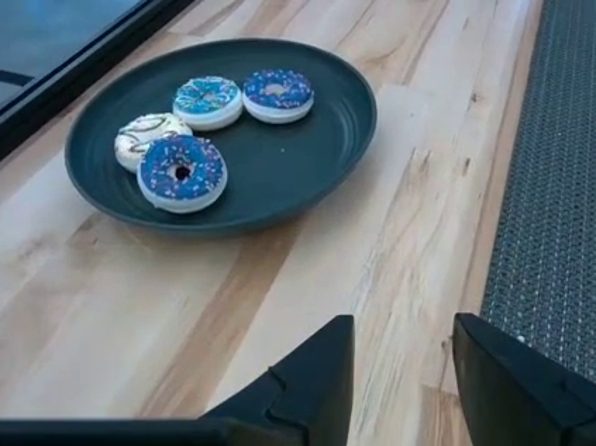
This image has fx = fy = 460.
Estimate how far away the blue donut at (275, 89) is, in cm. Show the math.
Real span ~ 4.6 cm
Edges: (244, 89), (310, 89)
Apparent span = 310 - 244 = 66 px
Depth = focal length * real span / apparent span = 460 * 4.6 / 66 = 32.1 cm
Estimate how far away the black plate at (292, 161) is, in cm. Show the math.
Real span ~ 18.7 cm
Edges: (69, 137), (371, 137)
Apparent span = 371 - 69 = 302 px
Depth = focal length * real span / apparent span = 460 * 18.7 / 302 = 28.5 cm
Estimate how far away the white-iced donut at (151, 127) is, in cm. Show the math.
Real span ~ 4.6 cm
Edges: (116, 158), (176, 117)
Apparent span = sqrt((176 - 116)**2 + (158 - 117)**2) = 73 px
Depth = focal length * real span / apparent span = 460 * 4.6 / 73 = 29.0 cm
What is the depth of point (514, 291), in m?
0.236
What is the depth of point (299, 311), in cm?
23.2
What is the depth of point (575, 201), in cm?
27.5
